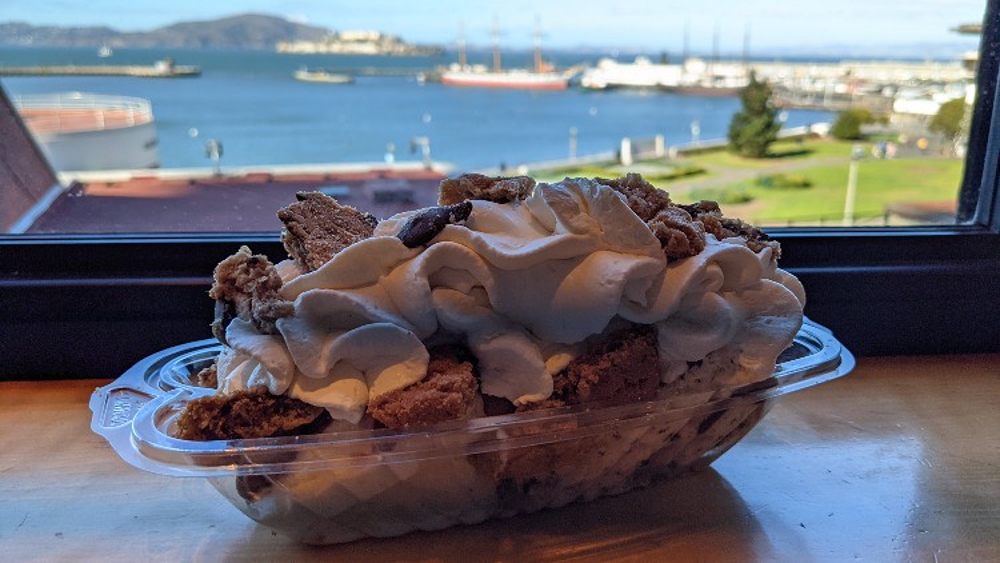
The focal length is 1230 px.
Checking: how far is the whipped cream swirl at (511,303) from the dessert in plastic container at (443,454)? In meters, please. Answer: 0.05
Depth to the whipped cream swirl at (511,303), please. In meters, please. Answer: 0.34
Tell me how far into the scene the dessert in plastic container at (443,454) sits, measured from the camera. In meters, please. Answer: 0.33
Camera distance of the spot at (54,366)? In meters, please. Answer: 0.45
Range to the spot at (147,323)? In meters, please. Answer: 0.45
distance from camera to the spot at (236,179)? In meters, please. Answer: 0.49
